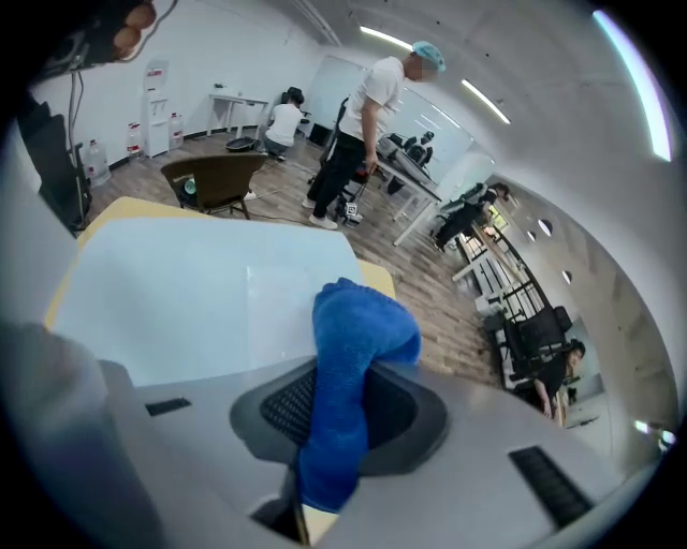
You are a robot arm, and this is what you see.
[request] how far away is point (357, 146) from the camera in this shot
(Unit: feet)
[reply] 3.5 feet
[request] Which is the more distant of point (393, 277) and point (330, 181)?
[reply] point (393, 277)
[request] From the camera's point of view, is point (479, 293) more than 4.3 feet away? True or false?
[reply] true
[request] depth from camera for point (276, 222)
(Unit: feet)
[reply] 4.4 feet
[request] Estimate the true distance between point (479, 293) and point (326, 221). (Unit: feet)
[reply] 10.0 feet
